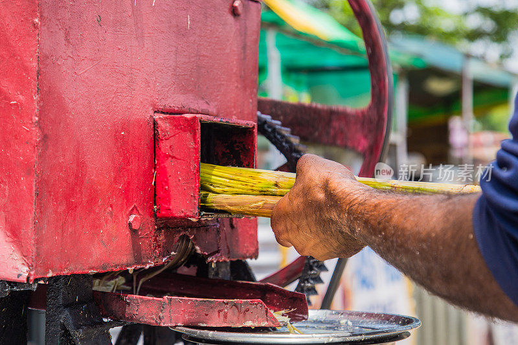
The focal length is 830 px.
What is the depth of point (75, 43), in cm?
104.1
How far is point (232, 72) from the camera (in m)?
1.25
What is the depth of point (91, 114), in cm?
105.1
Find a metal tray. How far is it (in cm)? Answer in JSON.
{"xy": [316, 329], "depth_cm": 117.2}
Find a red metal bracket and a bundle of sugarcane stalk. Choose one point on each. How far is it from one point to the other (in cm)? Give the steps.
Red metal bracket: pixel (188, 156), depth ≈ 110.8 cm
Bundle of sugarcane stalk: pixel (277, 184), depth ≈ 113.8 cm
Gap in the image plane ≈ 12.5 cm
Depth gap = 113.8 - 110.8 = 3.0 cm
Total distance = √(gap in the image plane² + depth gap²) = √(12.5² + 3.0²) = 12.9 cm
